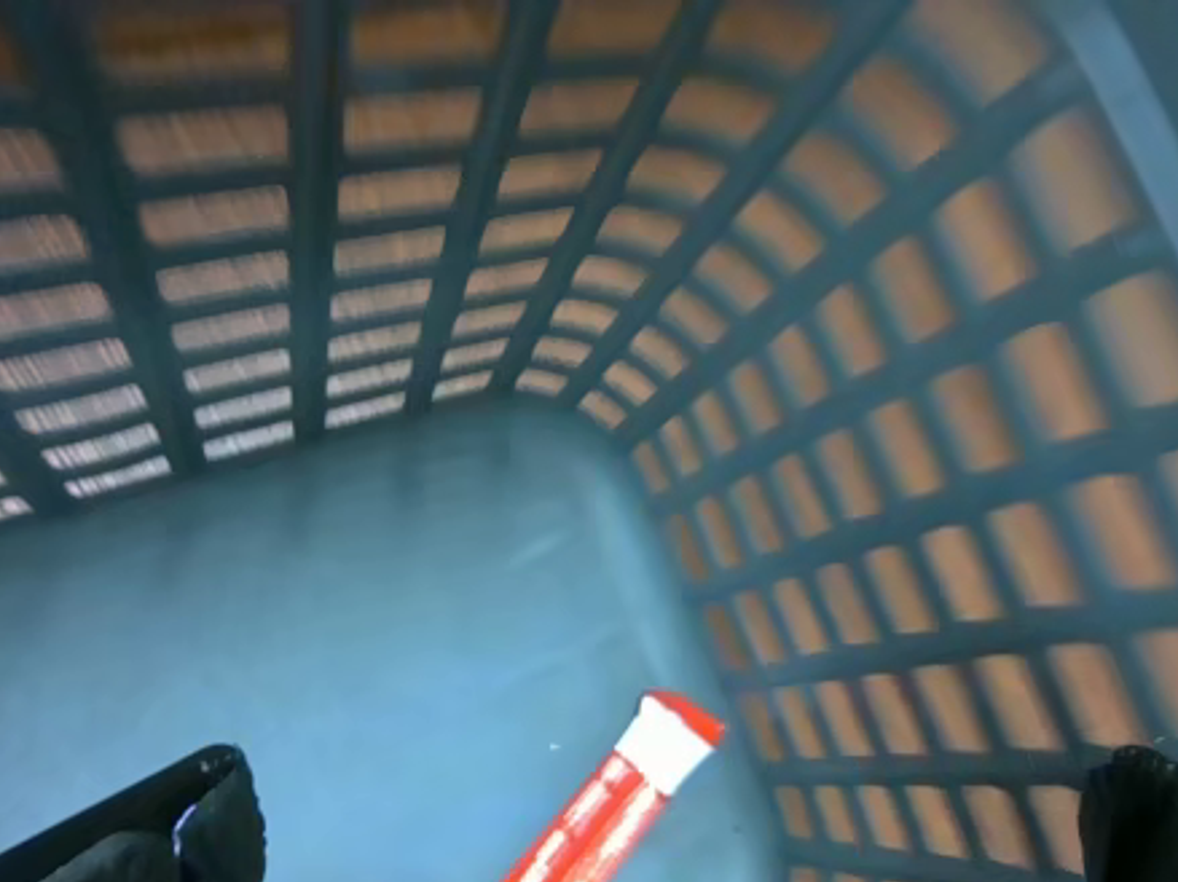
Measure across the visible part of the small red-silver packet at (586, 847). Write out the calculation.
True span ≈ 2.9 cm
Opposite edges: (553, 821), (616, 871)
Span in the image = sqrt((616 - 553)^2 + (871 - 821)^2) = 80 px
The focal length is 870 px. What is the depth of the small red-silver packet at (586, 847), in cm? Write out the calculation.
Distance = focal length * true span / span in the image = 870 * 2.9 / 80 = 31.5 cm
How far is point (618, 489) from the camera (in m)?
0.344
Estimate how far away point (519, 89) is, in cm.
18.5
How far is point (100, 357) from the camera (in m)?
0.202
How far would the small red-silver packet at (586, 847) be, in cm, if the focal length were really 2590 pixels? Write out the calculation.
Distance = focal length * true span / span in the image = 2590 * 2.9 / 80 = 93.9 cm
